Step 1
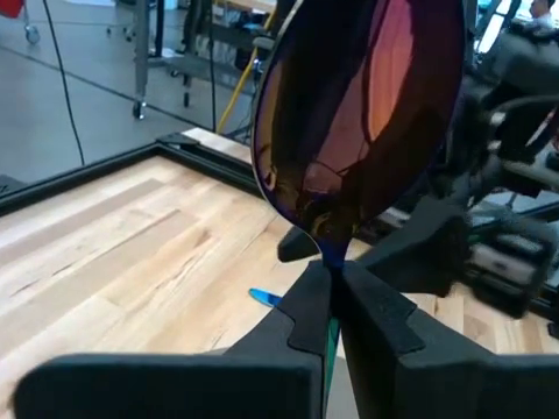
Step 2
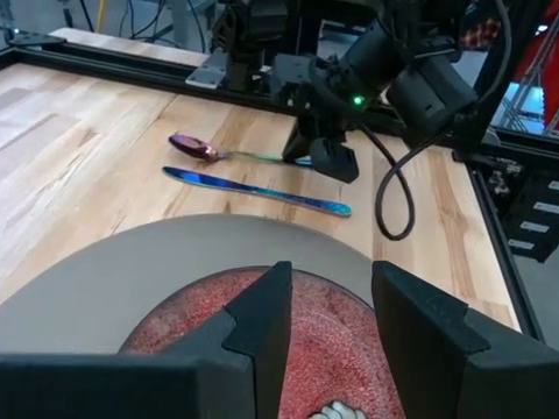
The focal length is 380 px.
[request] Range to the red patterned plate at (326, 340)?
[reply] The distance from the camera to the red patterned plate at (326, 340) comes out to 0.300 m.
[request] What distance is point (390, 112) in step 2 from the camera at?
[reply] In camera coordinates, point (390, 112) in step 2 has a depth of 0.607 m.
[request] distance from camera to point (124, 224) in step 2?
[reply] Point (124, 224) in step 2 is at a depth of 0.385 m.
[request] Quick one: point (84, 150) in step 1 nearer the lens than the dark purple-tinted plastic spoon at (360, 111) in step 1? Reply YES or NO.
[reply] NO
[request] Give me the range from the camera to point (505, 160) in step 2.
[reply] The depth of point (505, 160) in step 2 is 0.572 m.
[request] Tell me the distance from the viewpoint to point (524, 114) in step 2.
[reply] Looking through the camera, point (524, 114) in step 2 is about 1.965 m away.
